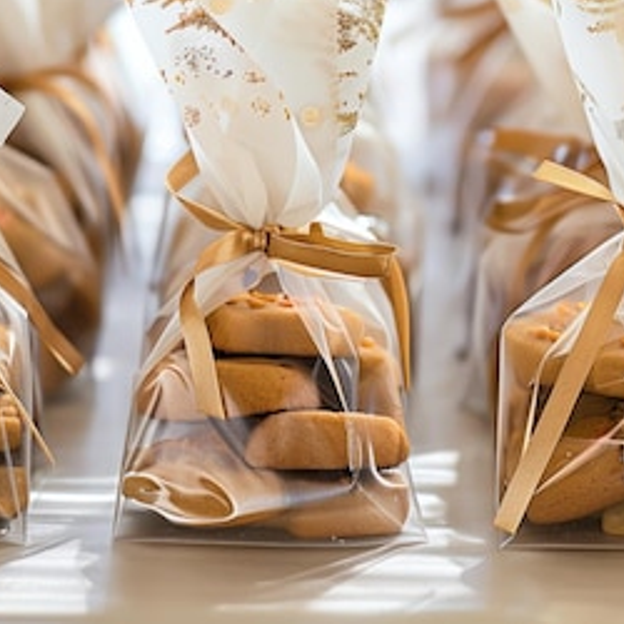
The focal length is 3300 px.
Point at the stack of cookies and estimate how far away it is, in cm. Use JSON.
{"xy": [278, 425], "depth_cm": 105.2}
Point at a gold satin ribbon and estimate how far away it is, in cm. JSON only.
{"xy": [597, 313], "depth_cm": 107.2}
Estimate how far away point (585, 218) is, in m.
1.177
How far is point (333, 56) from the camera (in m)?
1.061
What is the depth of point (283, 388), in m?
1.055
